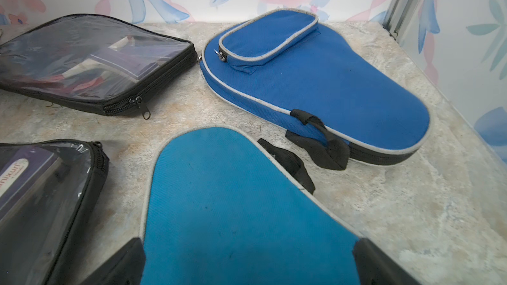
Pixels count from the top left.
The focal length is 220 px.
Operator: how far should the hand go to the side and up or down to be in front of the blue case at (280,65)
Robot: Right 2.8 centimeters, then up 3.0 centimeters.
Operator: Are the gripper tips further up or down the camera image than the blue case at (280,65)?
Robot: Down.
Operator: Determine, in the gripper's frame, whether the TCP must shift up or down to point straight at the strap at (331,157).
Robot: Down.
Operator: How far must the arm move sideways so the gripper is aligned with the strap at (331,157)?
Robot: Right 7.2 centimeters.
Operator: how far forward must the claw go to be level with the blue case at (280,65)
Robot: 22.1 centimeters.
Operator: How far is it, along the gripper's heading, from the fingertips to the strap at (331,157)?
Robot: 11.6 centimeters.
